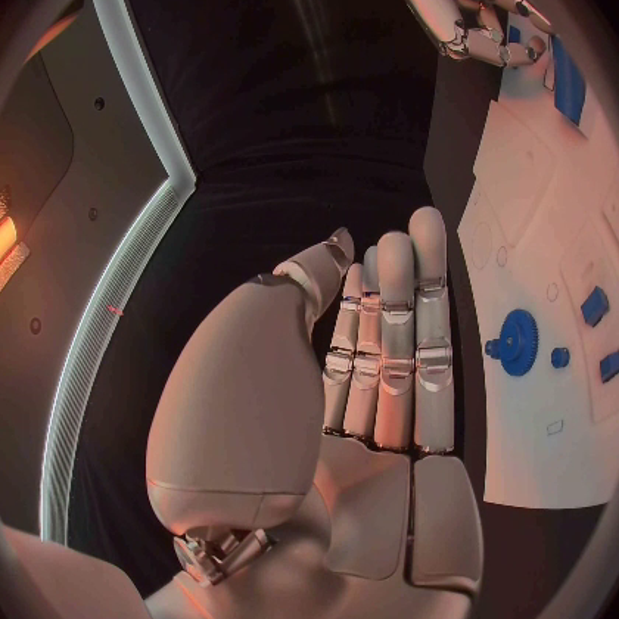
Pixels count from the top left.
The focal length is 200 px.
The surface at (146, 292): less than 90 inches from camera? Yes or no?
yes
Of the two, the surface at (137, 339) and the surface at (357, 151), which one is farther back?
the surface at (137, 339)
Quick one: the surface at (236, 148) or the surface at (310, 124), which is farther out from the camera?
the surface at (236, 148)
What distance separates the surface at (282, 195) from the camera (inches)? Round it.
38 inches
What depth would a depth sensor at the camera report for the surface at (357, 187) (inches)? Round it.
34 inches
